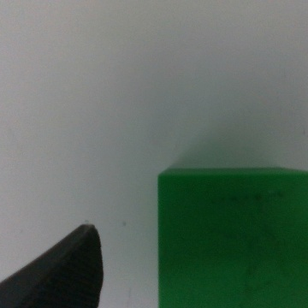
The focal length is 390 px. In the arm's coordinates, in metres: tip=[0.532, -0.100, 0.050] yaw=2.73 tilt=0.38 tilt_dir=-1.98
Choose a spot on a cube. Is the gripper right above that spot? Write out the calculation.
Cube: at (239, 235)
Spot straight below the gripper: (220, 256)
Offset right in the image ≈ 0.006 m
Offset up in the image ≈ 0.007 m
Image right, in the arm's axes = (cos(yaw), sin(yaw)) = (cos(2.73), sin(2.73)) = (-0.916, 0.400)
Image up, in the arm's axes = (-sin(yaw), cos(yaw)) = (-0.400, -0.916)
Move = offset right · image right + offset up · image up = 0.006 · (-0.916, 0.400) + 0.007 · (-0.400, -0.916) = (-0.008, -0.004) m
New position = tip + move = (0.532, -0.100) + (-0.008, -0.004) = (0.524, -0.104) m
Distance to move = √((-0.008)² + (-0.004)²) = 0.009 m
Lined up (within 0.02 m)? 0.009 < 0.02, so yes
